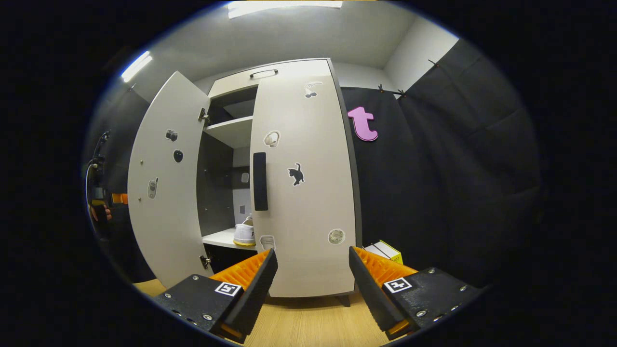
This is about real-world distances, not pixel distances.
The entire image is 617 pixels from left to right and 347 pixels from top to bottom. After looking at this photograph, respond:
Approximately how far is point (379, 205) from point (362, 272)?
765 mm

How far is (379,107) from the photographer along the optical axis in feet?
2.852

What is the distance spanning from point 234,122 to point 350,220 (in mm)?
451

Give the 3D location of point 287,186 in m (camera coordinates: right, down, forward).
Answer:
(-0.039, 0.017, 0.264)

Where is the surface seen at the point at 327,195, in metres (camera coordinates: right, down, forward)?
(0.031, 0.035, 0.262)

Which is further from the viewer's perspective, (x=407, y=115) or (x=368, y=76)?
(x=368, y=76)

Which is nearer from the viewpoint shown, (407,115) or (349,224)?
(349,224)

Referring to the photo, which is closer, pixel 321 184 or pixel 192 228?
pixel 321 184

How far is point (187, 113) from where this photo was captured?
0.332 m

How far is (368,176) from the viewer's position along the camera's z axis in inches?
31.39

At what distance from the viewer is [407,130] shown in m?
0.828

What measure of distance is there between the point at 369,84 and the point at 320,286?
6.448ft

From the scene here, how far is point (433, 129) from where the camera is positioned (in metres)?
0.673

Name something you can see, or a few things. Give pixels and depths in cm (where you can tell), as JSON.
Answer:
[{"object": "yellow box", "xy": [385, 250]}, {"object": "black cat", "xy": [296, 174], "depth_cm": 26.8}, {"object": "cabinet", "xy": [270, 77]}, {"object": "shelf", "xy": [219, 238]}]

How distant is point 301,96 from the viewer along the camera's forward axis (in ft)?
1.021

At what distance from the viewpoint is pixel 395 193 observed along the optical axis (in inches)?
30.30

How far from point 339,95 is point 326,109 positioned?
0.067 metres

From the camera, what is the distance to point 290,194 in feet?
0.857
